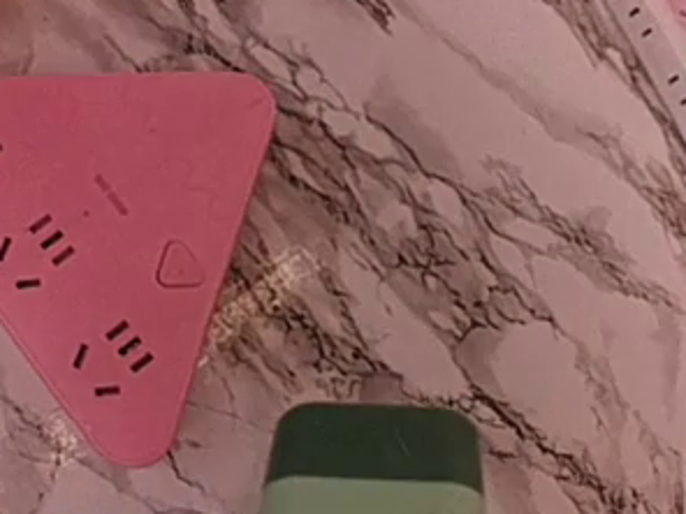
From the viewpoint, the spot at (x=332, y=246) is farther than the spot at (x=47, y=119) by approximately 7.0 cm.
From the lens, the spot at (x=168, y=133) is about 25.4 cm away.
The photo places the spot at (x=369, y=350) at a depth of 31.0 cm.
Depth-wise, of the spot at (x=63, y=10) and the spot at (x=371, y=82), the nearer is the spot at (x=63, y=10).
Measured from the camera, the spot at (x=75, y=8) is 29.8 cm away.
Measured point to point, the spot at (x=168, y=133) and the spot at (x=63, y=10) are 9.0 cm apart.
